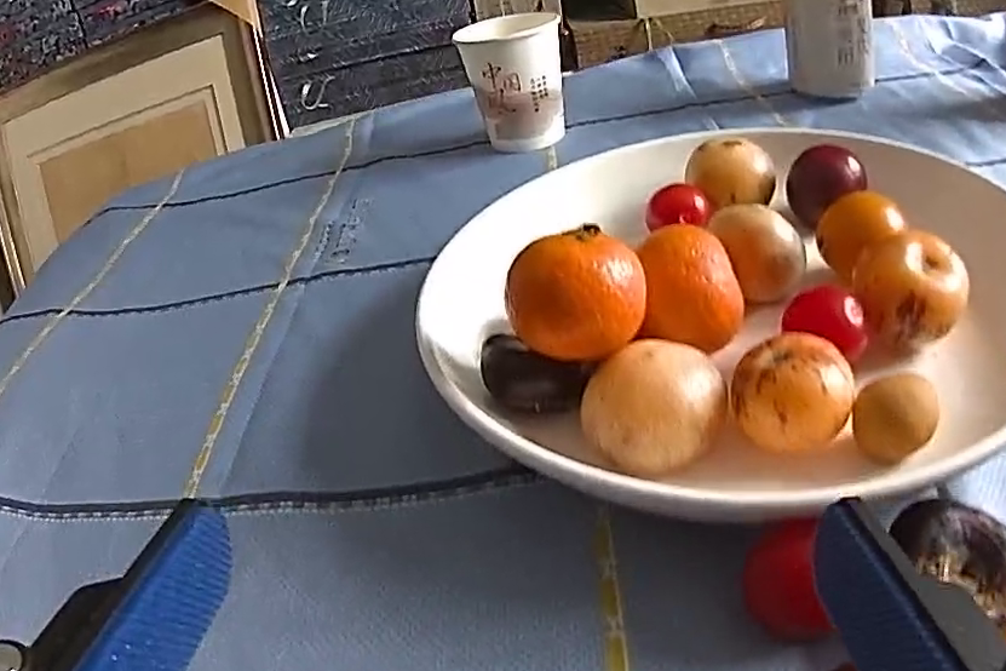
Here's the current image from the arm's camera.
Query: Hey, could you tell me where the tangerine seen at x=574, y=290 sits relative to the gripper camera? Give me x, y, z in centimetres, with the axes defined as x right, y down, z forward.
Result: (1.6, -0.4, 22.0)
